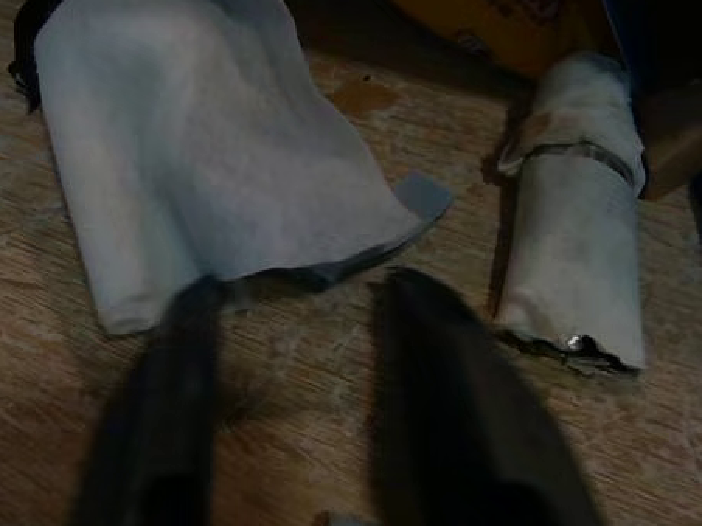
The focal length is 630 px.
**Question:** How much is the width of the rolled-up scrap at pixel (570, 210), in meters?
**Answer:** ~0.025 m

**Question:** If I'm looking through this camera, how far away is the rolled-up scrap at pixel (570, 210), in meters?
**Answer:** ~0.128 m

